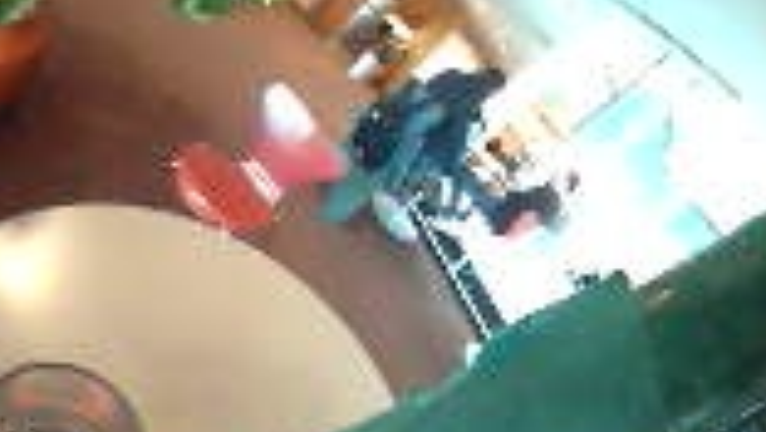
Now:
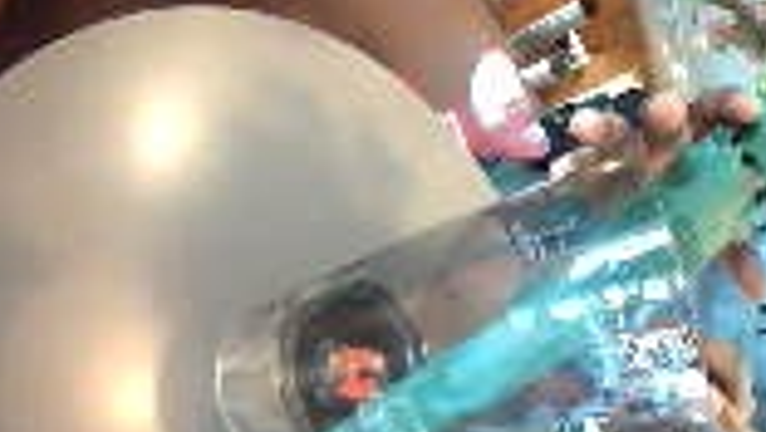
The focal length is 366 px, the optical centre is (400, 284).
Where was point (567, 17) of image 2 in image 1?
[379, 3]
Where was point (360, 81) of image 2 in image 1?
[87, 235]
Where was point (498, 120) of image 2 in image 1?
[298, 152]
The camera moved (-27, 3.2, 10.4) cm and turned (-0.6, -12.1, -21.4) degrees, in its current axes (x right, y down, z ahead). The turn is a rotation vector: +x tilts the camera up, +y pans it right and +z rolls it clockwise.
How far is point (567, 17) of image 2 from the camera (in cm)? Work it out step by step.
In image 1: (379, 3)
Lens distortion: too large to triangulate
Estimated depth ~ 474.9 cm
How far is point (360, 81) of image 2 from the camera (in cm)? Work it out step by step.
In image 1: (87, 235)
Lens distortion: too large to triangulate
Estimated depth ~ 44.2 cm
